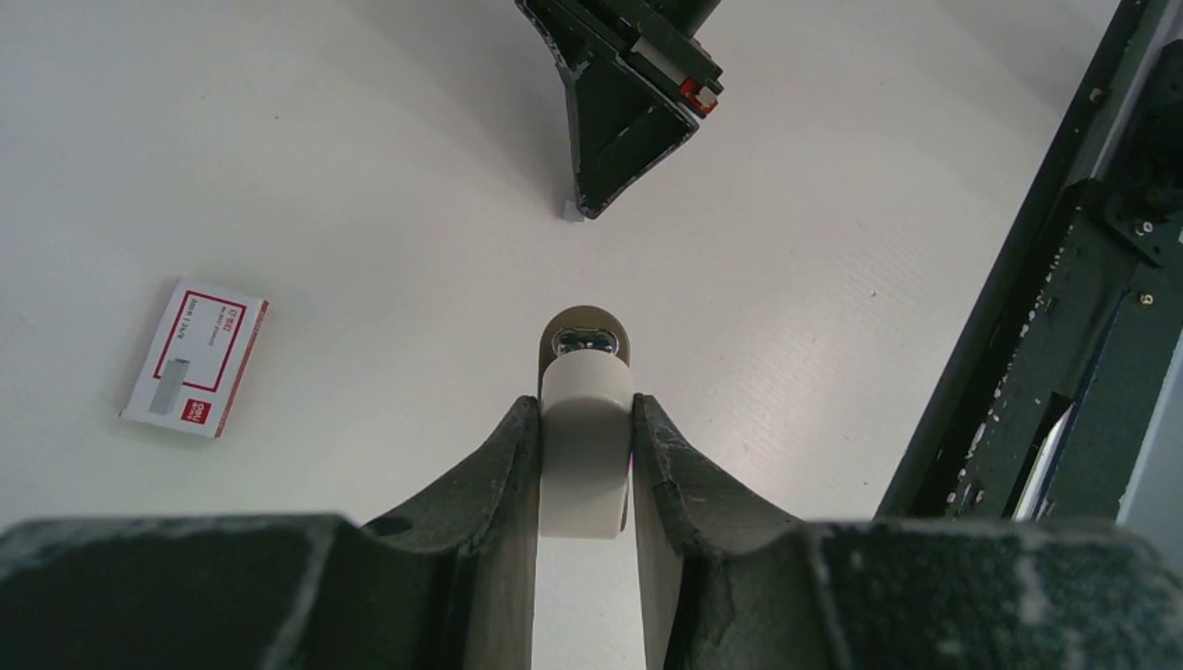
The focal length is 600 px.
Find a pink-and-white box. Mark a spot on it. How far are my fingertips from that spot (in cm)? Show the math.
Where the fingertips would meet: pixel (587, 410), depth ≈ 14.9 cm
Pink-and-white box: pixel (198, 355), depth ≈ 27.7 cm
Forward = object depth − fingertip depth = 27.7 − 14.9 = 12.8 cm
Right of the fingertips ≈ -18.2 cm
Down from the fingertips ≈ -1.0 cm
Total distance = √(forward² + right² + down²) = √(12.8² + (-18.2)² + (-1.0)²) = 22.3 cm
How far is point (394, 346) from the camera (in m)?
0.310
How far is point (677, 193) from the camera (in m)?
0.365
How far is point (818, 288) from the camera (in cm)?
37.9
